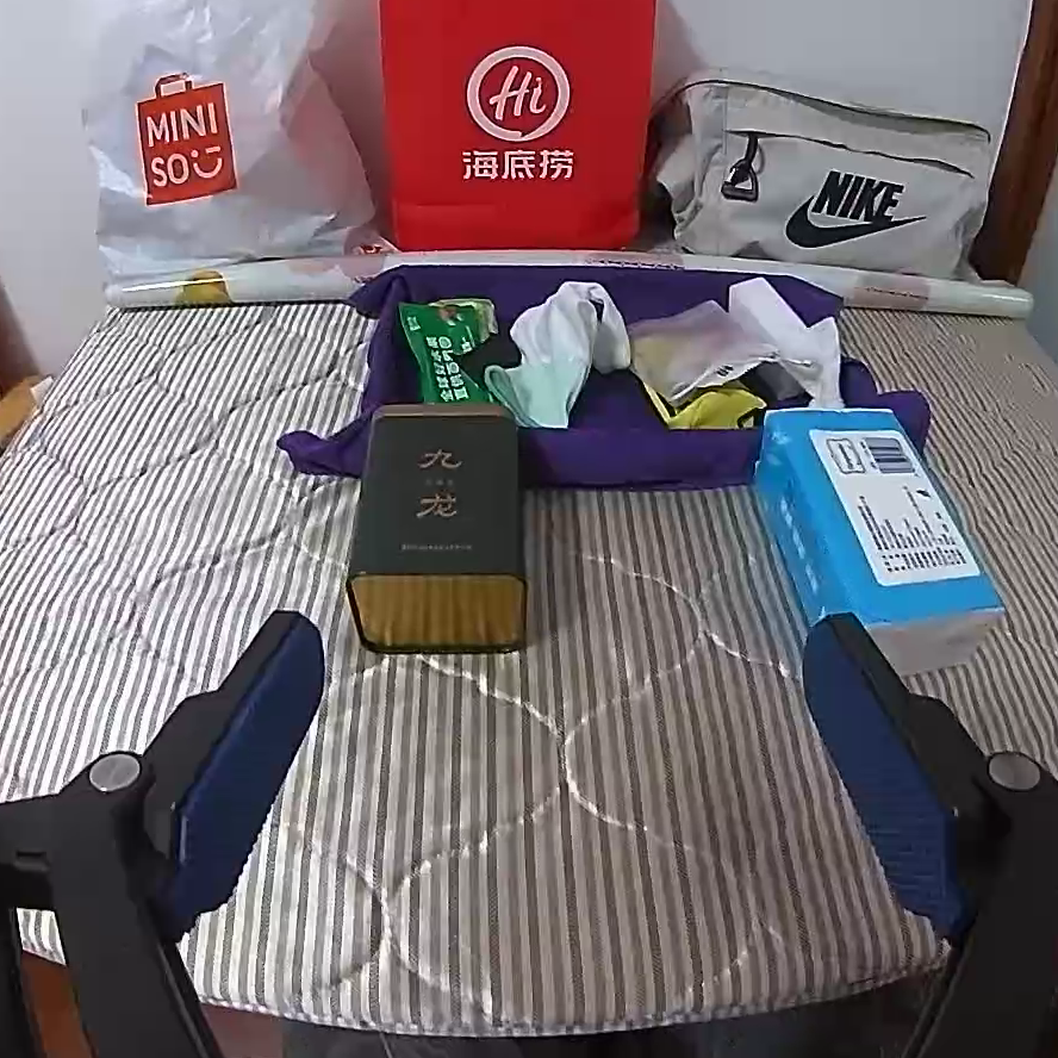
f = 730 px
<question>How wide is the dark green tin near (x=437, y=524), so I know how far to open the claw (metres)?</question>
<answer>Maybe 0.079 metres.</answer>
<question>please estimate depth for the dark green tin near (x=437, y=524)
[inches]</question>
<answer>Its depth is about 12.8 inches.</answer>
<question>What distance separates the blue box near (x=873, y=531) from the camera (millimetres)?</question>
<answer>It's roughly 340 millimetres from the lens.</answer>
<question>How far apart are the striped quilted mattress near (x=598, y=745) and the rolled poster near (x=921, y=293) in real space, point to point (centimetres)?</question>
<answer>Roughly 52.4 centimetres in a straight line.</answer>
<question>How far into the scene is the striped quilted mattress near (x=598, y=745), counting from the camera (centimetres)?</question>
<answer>Depth: 31.1 centimetres.</answer>
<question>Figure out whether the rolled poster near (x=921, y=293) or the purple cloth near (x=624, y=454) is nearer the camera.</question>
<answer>Pretty sure it's the purple cloth.</answer>
